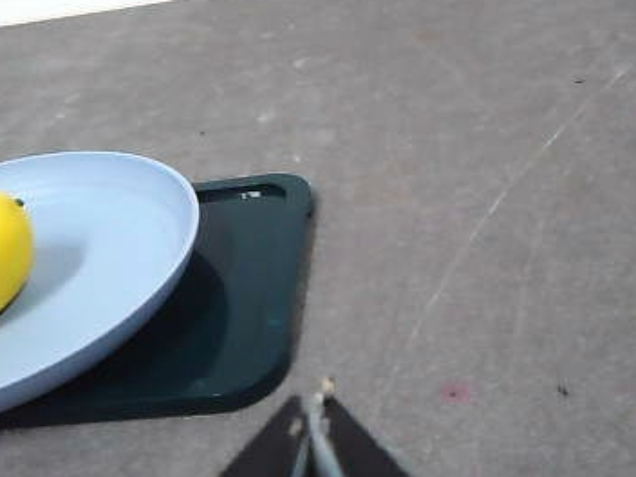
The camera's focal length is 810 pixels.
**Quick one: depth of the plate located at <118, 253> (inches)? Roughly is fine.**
Around 15 inches.

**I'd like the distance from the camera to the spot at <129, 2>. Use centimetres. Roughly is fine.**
Around 73 centimetres.

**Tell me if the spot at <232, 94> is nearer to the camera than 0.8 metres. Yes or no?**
Yes.

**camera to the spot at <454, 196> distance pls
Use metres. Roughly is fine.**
Around 0.39 metres.

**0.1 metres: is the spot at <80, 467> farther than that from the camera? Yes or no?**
Yes.

